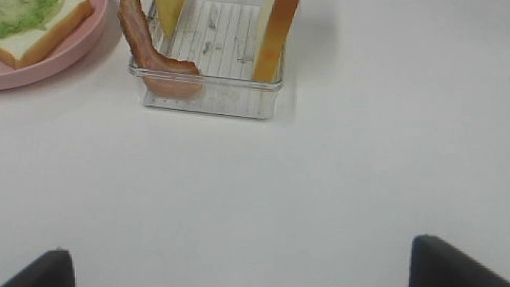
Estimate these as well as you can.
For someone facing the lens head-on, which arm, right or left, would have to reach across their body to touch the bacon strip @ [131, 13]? left
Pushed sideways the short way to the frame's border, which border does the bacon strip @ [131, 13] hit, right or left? left
